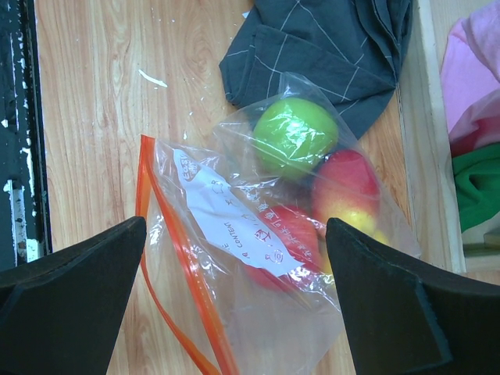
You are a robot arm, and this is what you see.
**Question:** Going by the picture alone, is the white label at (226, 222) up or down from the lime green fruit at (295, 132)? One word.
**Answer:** down

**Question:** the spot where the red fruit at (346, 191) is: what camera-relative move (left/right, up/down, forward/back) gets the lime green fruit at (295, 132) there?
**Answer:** 3.6 cm right; 5.1 cm down; 2.5 cm back

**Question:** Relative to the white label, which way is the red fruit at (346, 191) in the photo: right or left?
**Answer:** right

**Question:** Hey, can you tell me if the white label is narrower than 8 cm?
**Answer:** yes

